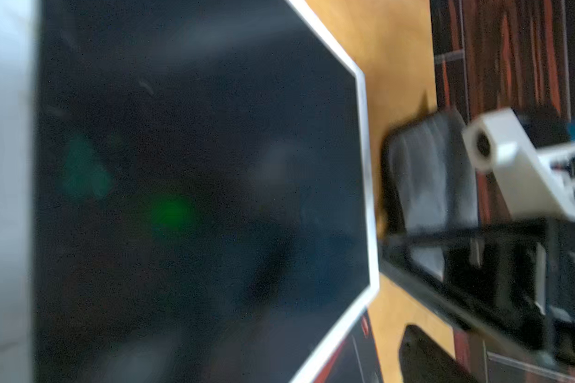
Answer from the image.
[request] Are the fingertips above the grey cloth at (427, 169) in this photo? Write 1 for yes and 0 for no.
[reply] 0
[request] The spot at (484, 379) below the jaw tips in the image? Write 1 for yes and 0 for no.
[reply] 1
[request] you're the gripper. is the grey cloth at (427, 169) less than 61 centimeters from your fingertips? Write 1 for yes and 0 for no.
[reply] 1
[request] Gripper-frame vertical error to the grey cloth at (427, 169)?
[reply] down 6.5 centimeters
